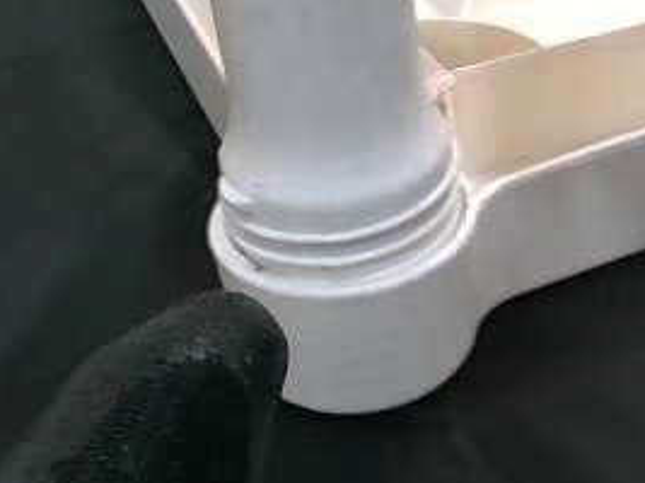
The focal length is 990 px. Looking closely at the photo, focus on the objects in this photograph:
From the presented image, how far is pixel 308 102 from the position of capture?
18.5 centimetres

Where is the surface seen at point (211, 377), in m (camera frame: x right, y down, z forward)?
(-0.009, 0.011, 0.084)

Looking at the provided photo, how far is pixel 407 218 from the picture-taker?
7.59 inches

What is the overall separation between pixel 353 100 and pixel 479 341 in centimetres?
7.0

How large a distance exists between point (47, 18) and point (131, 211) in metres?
0.147

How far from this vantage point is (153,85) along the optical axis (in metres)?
0.345

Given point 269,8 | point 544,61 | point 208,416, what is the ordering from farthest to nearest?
point 544,61
point 269,8
point 208,416

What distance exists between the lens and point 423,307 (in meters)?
0.199

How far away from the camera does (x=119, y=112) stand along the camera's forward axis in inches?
13.12

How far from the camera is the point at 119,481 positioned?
72 millimetres

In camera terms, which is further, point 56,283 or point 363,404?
point 56,283

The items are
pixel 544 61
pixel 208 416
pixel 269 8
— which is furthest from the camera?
pixel 544 61

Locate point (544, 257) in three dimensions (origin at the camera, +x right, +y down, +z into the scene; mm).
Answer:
(51, 4, 226)

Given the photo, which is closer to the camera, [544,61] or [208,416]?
[208,416]

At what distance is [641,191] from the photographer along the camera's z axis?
0.229 metres

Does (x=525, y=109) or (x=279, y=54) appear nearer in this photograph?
(x=279, y=54)

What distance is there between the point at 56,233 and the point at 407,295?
122 millimetres

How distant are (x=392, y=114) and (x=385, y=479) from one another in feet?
0.236

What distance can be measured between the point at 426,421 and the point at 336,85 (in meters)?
0.074

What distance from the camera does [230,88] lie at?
0.645 feet

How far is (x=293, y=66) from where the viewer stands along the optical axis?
18.2 cm

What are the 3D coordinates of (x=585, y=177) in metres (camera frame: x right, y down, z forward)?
(0.060, -0.015, 0.222)

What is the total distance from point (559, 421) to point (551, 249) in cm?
4.3
